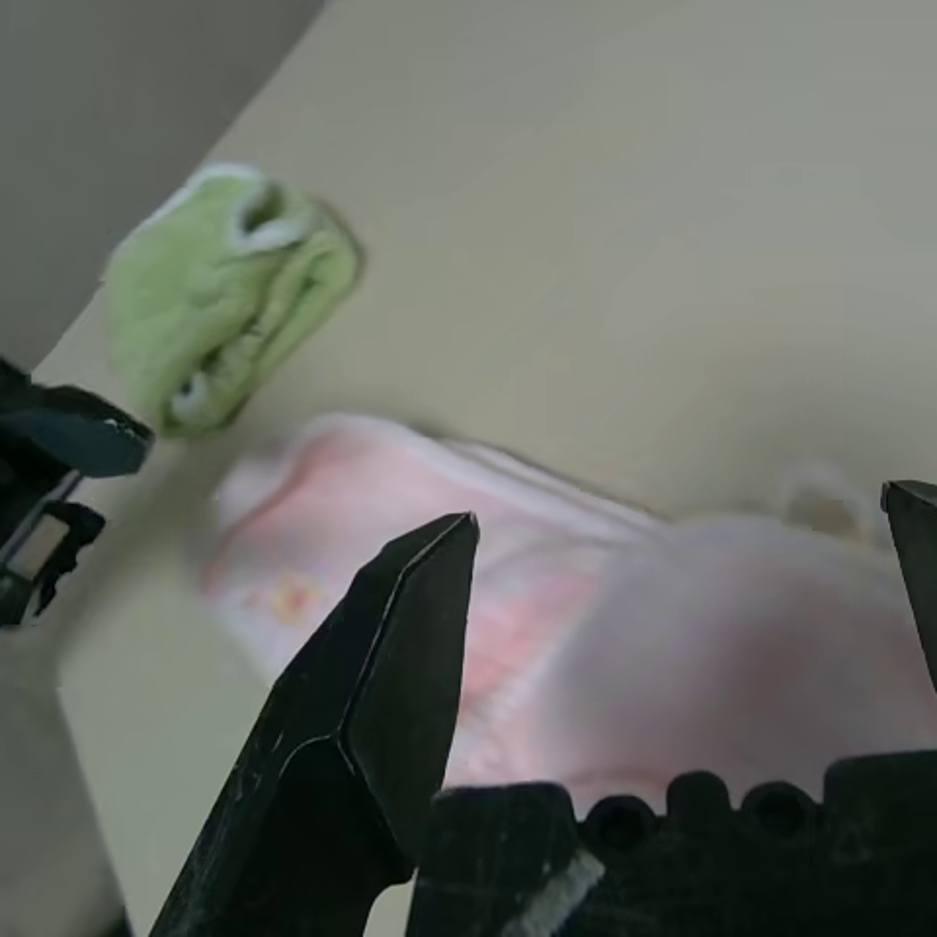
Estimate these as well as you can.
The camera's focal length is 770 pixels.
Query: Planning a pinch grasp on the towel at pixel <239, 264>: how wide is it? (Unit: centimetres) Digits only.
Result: 14.3
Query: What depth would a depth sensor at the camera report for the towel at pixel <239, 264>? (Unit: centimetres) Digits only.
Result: 41.4
